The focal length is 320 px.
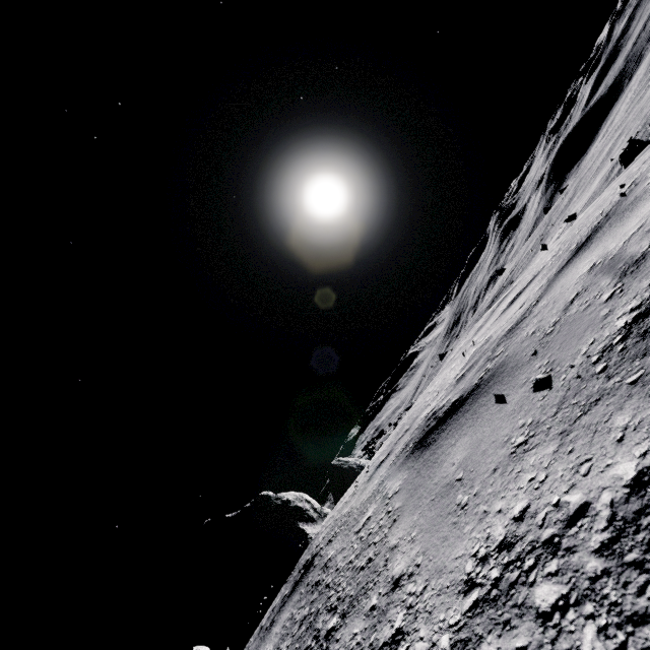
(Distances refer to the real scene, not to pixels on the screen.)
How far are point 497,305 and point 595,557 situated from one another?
4.45m

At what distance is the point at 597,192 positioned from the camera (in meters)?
22.9

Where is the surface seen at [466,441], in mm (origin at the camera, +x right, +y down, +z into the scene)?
(753, 618, 1727)

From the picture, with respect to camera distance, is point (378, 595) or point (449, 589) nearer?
point (449, 589)

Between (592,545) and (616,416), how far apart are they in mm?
363

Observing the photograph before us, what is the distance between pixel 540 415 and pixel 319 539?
341 cm

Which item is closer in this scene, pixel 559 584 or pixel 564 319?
pixel 559 584

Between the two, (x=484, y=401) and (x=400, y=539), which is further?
(x=484, y=401)

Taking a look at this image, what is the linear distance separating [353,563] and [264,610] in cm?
602

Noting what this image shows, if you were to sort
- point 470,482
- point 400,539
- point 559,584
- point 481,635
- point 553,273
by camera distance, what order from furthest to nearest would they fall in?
point 553,273, point 400,539, point 470,482, point 481,635, point 559,584

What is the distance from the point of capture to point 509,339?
234cm

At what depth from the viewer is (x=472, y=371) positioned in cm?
270

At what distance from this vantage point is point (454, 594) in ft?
3.25

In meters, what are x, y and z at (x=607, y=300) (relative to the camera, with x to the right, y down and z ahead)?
(1.19, -0.10, 1.37)

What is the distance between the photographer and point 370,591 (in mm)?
1551

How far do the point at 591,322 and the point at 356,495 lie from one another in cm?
291

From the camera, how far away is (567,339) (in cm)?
146

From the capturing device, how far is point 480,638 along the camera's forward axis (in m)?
0.80

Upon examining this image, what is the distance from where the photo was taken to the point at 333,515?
3.96m

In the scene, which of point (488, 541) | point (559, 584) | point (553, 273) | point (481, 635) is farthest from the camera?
point (553, 273)

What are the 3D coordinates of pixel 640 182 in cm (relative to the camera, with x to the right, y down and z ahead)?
(219, -99, 226)

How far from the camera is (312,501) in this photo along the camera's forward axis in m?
8.05

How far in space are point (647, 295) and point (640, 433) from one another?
63 centimetres
